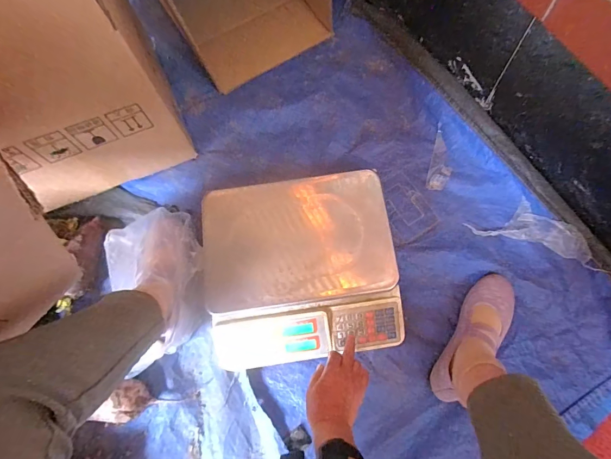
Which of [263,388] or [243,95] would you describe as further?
[243,95]

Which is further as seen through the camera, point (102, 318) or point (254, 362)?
point (254, 362)

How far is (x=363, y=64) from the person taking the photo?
31.90 inches

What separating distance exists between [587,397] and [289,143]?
73.1cm

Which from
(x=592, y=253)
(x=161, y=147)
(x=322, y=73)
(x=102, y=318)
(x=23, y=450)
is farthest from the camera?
(x=322, y=73)

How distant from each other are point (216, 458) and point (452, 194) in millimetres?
637

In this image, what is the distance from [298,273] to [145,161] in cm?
39.9

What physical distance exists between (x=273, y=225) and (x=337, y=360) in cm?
24.2

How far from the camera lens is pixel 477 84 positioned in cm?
66.3

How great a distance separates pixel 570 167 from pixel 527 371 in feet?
1.179

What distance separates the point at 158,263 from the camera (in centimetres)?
64.9

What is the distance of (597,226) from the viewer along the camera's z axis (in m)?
0.577

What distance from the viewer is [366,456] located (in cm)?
59.2

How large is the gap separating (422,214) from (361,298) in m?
0.228

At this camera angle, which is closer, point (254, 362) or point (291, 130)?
point (254, 362)

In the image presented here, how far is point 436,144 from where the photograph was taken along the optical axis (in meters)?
0.743

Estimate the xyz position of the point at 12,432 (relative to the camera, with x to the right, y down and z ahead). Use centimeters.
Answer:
(-22.5, 15.7, 30.7)

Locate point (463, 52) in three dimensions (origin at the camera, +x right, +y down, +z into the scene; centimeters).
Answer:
(29.6, -33.0, 65.4)

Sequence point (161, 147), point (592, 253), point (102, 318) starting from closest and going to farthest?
point (102, 318)
point (592, 253)
point (161, 147)

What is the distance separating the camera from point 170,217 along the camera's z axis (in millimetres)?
722

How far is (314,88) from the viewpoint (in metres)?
0.812

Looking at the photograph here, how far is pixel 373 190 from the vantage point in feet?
2.098

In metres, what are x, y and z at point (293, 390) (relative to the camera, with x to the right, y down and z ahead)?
(-0.020, 0.284, 0.650)
